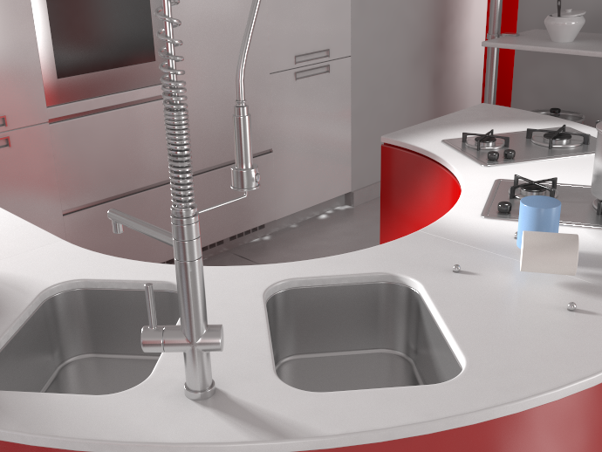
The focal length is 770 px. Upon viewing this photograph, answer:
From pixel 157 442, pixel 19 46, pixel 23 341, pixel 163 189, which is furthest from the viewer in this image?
pixel 163 189

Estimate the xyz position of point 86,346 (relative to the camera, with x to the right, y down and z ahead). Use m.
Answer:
(-0.47, 0.26, 1.66)

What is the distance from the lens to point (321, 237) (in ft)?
13.4

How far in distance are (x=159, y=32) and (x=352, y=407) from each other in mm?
609

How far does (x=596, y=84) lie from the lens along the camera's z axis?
4.33 metres

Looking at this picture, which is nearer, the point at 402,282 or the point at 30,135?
the point at 402,282

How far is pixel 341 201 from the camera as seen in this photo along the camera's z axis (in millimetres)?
4508

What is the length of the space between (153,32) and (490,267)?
2.13 m

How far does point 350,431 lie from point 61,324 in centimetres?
77

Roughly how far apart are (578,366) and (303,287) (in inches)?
22.0

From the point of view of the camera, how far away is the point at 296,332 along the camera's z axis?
1630 millimetres

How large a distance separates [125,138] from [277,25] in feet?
3.24

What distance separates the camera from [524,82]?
4628 millimetres

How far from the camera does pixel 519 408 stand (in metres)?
1.18

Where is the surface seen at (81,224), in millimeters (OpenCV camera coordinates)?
(-929, -5, 3232)

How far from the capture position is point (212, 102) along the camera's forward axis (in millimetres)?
3579

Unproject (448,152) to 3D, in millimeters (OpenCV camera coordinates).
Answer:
(448, -225, 2393)

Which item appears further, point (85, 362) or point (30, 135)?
point (30, 135)

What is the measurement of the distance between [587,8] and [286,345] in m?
3.36

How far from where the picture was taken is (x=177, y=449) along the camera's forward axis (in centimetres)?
109

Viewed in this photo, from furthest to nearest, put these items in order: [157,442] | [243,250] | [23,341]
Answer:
[243,250]
[23,341]
[157,442]

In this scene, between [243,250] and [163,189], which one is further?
[243,250]

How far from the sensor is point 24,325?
58.1 inches
